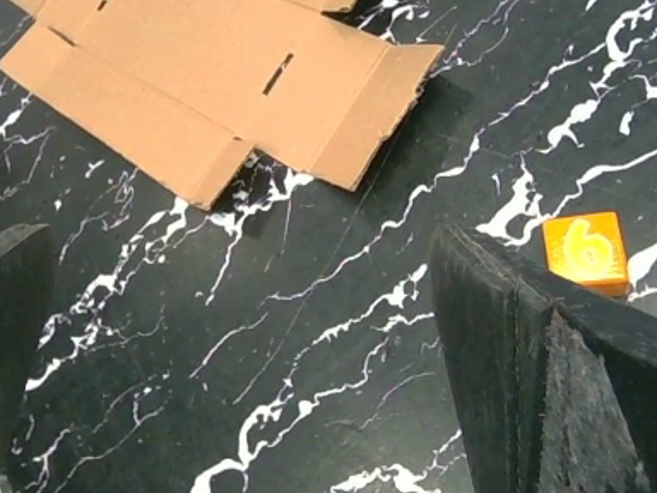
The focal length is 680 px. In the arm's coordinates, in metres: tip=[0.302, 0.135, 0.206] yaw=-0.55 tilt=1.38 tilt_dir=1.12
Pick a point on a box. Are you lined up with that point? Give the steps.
Box: pixel (182, 41)
Where the gripper would land if lowered vertically: (430, 376)
Error right in the image ≈ -0.139 m
Error up in the image ≈ 0.226 m
Image right, in the arm's axes = (cos(yaw), sin(yaw)) = (cos(-0.55), sin(-0.55)) = (0.853, -0.523)
Image up, in the arm's axes = (-sin(yaw), cos(yaw)) = (0.523, 0.853)
Move = error right × image right + error up × image up = -0.139 × (0.853, -0.523) + 0.226 × (0.523, 0.853) = (0.000, 0.265) m
Target = tip + move = (0.302, 0.135) + (0.000, 0.265) = (0.302, 0.400) m
Length of the move = √(0.000² + 0.265²) = 0.265 m
Lined up (within 0.02 m)? 0.265 ≥ 0.02, so no
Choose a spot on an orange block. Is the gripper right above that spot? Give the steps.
Orange block: pixel (585, 250)
Where the gripper would land if lowered vertically: (430, 376)
Error right in the image ≈ 0.074 m
Error up in the image ≈ 0.036 m
Image right, in the arm's axes = (cos(yaw), sin(yaw)) = (cos(-0.55), sin(-0.55)) = (0.853, -0.523)
Image up, in the arm's axes = (-sin(yaw), cos(yaw)) = (0.523, 0.853)
Move = error right × image right + error up × image up = 0.074 × (0.853, -0.523) + 0.036 × (0.523, 0.853) = (0.082, -0.008) m
Target = tip + move = (0.302, 0.135) + (0.082, -0.008) = (0.384, 0.127) m
Length of the move = √(0.082² + (-0.008)²) = 0.082 m
Lined up (within 0.02 m)? 0.082 ≥ 0.02, so no
